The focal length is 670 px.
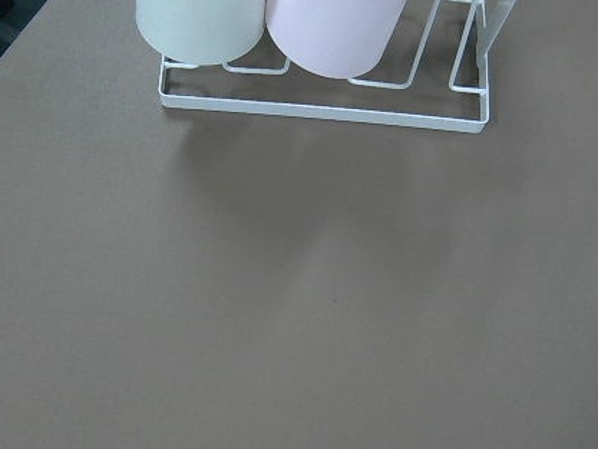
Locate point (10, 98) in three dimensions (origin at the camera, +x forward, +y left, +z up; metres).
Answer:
(0.455, 0.194, 0.085)

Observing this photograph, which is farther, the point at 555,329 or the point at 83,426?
the point at 555,329

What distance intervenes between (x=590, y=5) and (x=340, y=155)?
0.243 m

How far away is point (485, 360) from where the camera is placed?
0.416 m

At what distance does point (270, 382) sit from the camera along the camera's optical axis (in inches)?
15.79

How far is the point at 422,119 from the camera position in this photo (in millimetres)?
466

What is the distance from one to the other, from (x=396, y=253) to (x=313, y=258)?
5.5 cm

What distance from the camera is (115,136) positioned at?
0.452 m

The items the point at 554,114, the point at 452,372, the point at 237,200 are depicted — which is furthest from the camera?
the point at 554,114

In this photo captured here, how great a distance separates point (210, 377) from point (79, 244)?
11.9cm

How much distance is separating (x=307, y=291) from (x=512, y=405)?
5.72 inches

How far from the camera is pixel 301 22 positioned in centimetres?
36.4

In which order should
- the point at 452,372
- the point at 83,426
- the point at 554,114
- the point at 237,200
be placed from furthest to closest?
the point at 554,114 → the point at 237,200 → the point at 452,372 → the point at 83,426

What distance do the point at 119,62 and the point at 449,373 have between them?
0.306m

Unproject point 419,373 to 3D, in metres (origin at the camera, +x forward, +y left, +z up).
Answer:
(0.410, -0.075, -0.093)

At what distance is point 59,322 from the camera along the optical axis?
40.5cm

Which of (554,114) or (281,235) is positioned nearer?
(281,235)

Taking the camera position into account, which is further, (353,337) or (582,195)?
(582,195)

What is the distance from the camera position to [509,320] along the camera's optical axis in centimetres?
42.7

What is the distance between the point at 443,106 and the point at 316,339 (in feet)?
0.633

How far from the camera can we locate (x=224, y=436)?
1.272ft

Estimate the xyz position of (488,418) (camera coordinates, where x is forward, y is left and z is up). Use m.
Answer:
(0.403, -0.116, -0.119)

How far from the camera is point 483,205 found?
0.455 metres
